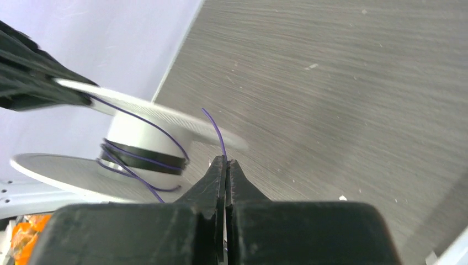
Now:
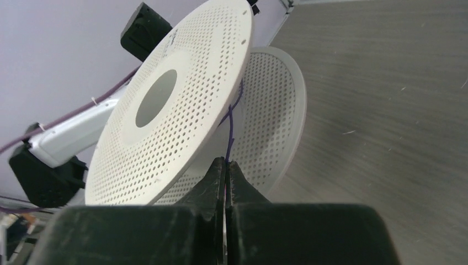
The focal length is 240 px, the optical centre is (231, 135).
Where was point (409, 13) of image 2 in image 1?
out of view
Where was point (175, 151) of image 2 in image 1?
moved
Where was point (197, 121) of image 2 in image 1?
moved
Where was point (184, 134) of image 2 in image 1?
moved
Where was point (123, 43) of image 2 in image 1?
moved
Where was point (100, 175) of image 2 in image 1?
moved
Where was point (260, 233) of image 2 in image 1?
on the gripper
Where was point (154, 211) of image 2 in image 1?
on the gripper
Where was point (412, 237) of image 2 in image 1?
[380, 161]
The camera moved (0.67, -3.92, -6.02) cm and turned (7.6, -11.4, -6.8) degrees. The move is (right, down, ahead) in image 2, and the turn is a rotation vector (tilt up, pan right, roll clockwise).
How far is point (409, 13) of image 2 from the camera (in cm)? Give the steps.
Same point in image 1: out of view, so can't triangulate
Depth by eye ~ 49.6 cm
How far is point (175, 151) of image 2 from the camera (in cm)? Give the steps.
Same point in image 1: it moved, so can't triangulate
Depth by eye ~ 12.7 cm
